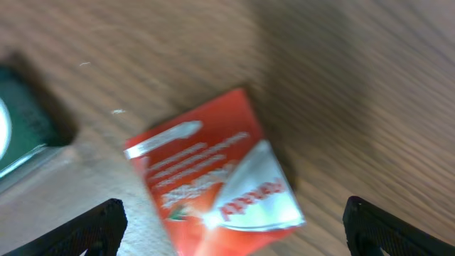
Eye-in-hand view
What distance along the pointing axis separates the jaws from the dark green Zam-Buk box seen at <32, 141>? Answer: Roughly 1.6 inches ahead of the tips.
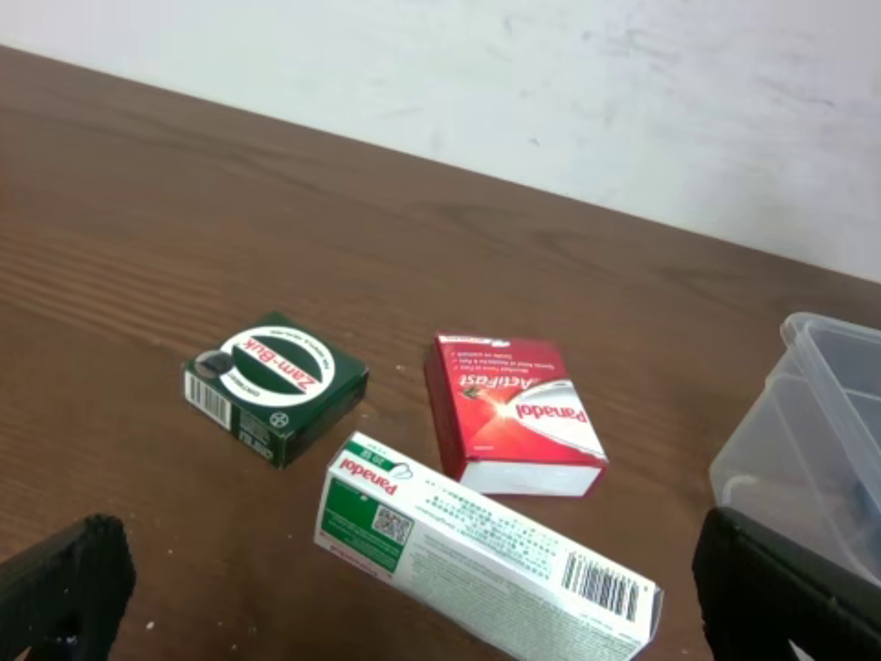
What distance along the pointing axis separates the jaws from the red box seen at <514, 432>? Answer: Roughly 6.3 inches ahead of the tips.
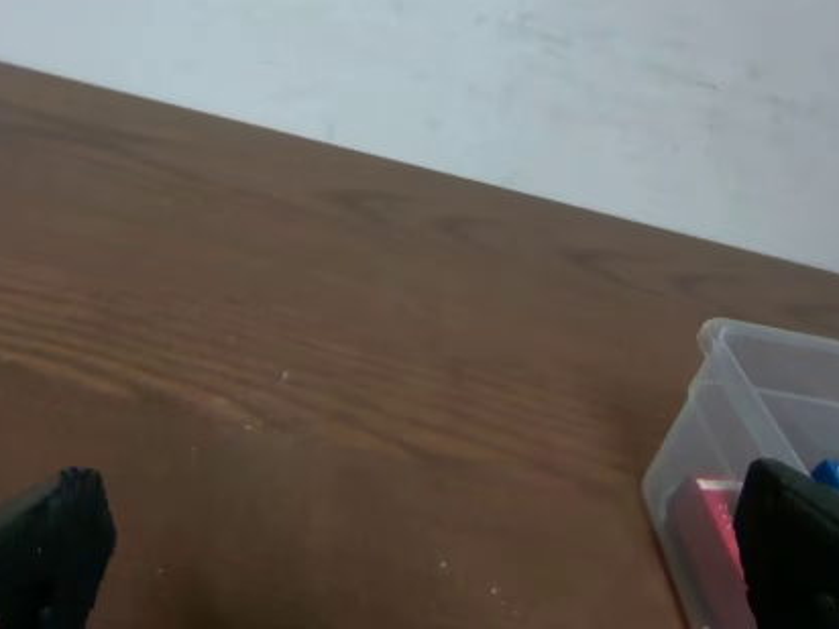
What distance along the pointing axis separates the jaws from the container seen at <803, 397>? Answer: Roughly 7.6 inches ahead of the tips.
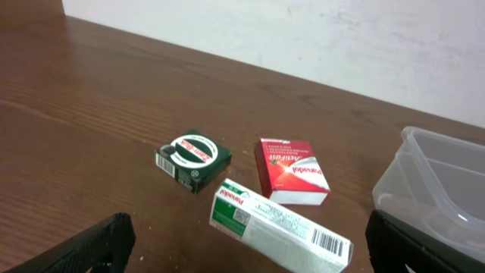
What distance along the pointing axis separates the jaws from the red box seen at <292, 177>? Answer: Roughly 6.4 inches ahead of the tips.
